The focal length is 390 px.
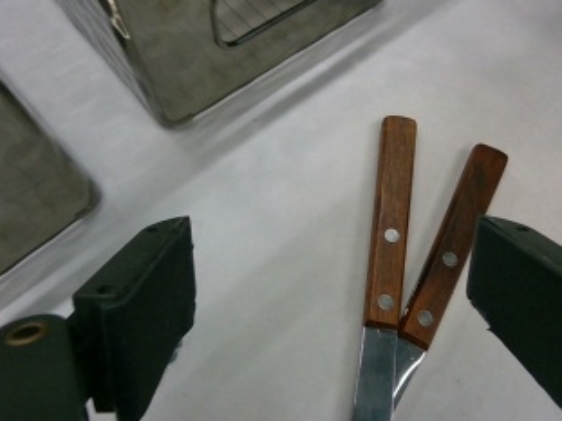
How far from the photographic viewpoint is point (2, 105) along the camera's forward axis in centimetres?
11.0

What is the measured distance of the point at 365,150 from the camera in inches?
7.30

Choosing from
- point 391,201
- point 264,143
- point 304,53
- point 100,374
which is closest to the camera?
point 100,374

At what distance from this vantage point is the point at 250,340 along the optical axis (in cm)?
15.3

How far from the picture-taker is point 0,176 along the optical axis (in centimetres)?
12.5

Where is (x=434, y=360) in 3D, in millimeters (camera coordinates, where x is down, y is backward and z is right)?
(59, -150, 60)

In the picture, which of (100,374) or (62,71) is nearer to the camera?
(100,374)

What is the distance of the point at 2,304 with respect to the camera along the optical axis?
0.516 feet

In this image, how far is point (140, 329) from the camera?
71mm

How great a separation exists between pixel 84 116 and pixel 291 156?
101 mm

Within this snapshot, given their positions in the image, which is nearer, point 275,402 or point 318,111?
point 275,402

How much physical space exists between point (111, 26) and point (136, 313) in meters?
0.110

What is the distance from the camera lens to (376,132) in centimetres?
18.9

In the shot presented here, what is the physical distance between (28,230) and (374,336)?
0.448 feet

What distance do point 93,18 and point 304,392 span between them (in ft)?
0.539

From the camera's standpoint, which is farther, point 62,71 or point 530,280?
point 62,71

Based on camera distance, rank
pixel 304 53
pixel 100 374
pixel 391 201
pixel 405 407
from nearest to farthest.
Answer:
1. pixel 100 374
2. pixel 405 407
3. pixel 391 201
4. pixel 304 53

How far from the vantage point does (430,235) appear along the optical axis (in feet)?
0.555

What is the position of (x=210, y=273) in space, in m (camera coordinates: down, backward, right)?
(0.026, -0.163, -0.029)

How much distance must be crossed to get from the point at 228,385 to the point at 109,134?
4.91 inches

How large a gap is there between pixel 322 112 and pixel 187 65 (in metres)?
0.068

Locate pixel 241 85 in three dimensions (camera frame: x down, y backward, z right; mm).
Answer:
(-61, -194, -19)

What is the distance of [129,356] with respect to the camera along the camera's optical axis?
6.7 centimetres
